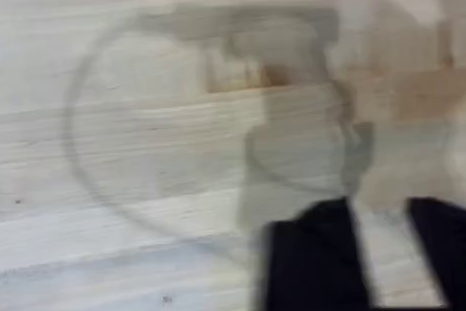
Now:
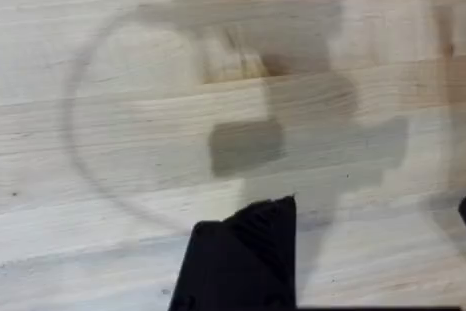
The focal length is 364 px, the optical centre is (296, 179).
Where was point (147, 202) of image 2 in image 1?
[149, 210]
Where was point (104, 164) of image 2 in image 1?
[107, 172]
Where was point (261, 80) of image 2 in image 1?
[263, 90]
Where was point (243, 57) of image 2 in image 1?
[247, 67]
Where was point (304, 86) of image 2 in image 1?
[306, 96]
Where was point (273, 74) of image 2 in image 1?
[275, 84]
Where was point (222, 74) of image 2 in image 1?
[225, 84]
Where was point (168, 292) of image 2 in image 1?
[169, 299]
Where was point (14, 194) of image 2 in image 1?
[18, 202]
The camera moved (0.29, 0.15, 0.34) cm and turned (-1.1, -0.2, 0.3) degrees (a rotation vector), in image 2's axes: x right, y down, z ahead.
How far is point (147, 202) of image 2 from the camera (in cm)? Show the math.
Same point in image 1: (149, 210)
Lens distortion: small
With the camera's turn undone = (149, 210) rotated by (1.1, 0.2, -0.3) degrees = (151, 204)
Shift in x = 151 - 147 = 4 px, too small to triangulate
Depth: about 34.3 cm
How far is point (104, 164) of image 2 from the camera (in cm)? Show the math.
Same point in image 1: (107, 172)
Lens distortion: small
With the camera's turn undone = (107, 172) rotated by (1.1, 0.2, -0.3) degrees = (108, 166)
Shift in x = 108 - 104 = 4 px, too small to triangulate
Depth: about 32.5 cm
